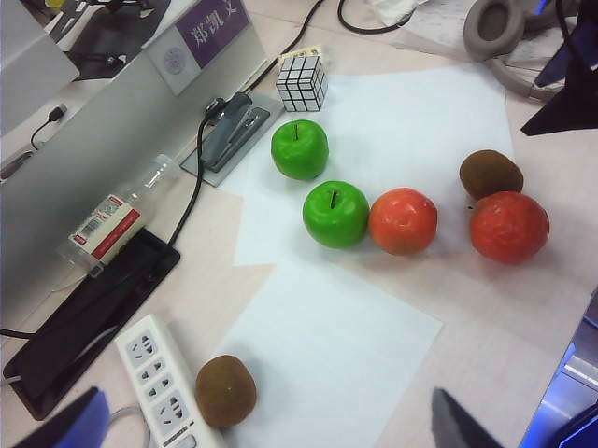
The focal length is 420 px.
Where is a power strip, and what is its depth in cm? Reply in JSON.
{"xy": [158, 377], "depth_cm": 47.6}
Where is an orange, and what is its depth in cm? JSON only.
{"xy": [404, 221], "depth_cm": 45.1}
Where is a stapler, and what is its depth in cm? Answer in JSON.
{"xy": [233, 130], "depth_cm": 65.4}
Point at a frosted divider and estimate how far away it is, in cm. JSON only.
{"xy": [104, 148], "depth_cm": 60.0}
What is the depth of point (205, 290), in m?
0.559
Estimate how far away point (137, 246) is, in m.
0.615
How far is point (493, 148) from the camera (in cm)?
55.2
